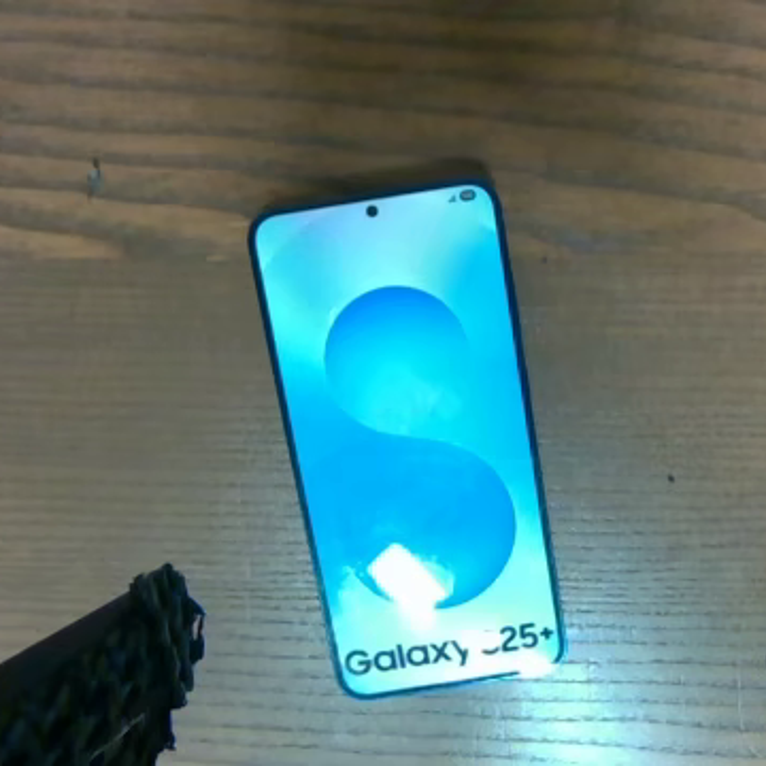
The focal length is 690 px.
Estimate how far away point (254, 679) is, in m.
0.229
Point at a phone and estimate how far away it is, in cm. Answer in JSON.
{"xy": [381, 269], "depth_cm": 20.4}
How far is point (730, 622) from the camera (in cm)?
23.3
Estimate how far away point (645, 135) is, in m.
0.211
